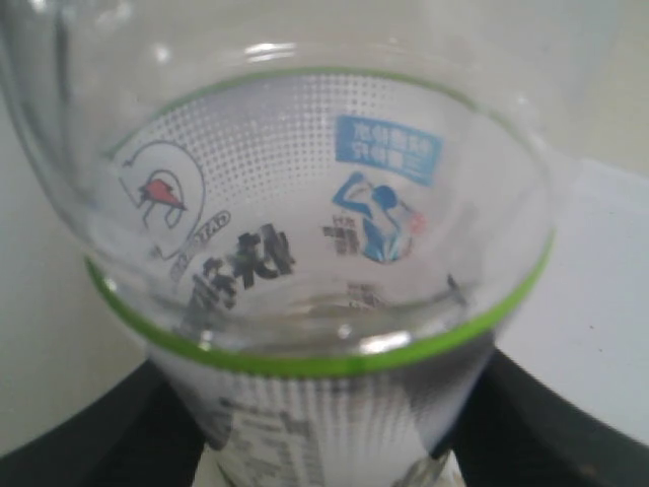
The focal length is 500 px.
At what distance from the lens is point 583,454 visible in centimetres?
6.8

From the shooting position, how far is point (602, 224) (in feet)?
0.83

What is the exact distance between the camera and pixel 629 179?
27.4 centimetres

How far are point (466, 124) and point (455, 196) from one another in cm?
7.2

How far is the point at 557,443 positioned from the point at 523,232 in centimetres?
20.4

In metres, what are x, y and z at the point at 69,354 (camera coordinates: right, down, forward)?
(-0.114, 0.059, 0.226)

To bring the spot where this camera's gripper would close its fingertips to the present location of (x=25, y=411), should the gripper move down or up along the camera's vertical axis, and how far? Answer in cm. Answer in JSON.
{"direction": "down", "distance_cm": 4.4}

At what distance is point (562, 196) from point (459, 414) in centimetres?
20.4

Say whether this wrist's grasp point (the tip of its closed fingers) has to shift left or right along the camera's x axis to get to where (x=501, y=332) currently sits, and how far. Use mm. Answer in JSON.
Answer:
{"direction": "right", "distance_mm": 74}

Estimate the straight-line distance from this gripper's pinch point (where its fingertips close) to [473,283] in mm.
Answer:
139

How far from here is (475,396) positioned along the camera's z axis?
98mm

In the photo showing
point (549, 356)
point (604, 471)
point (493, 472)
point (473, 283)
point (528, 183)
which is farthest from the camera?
point (528, 183)

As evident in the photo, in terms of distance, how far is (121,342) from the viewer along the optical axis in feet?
0.75

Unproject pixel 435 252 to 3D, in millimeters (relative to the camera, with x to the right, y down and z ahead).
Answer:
(58, 15, 259)

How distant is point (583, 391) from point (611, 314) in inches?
1.64

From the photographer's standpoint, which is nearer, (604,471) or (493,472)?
(604,471)

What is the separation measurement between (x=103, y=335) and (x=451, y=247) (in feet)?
0.57

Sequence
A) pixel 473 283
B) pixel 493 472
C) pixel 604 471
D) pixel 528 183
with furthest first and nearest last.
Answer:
pixel 528 183, pixel 473 283, pixel 493 472, pixel 604 471

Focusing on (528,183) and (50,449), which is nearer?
(50,449)

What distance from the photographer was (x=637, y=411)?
0.18m

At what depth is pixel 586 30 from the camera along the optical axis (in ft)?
1.36

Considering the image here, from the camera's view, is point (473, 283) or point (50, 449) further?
point (473, 283)

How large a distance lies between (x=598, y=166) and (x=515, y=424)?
0.812 ft

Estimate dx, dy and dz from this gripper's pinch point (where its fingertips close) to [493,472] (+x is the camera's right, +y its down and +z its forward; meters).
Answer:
(0.029, 0.011, -0.030)

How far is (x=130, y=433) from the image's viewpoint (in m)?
0.07

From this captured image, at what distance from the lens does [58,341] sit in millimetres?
232

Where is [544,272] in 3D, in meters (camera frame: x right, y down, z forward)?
(0.102, 0.023, 0.233)
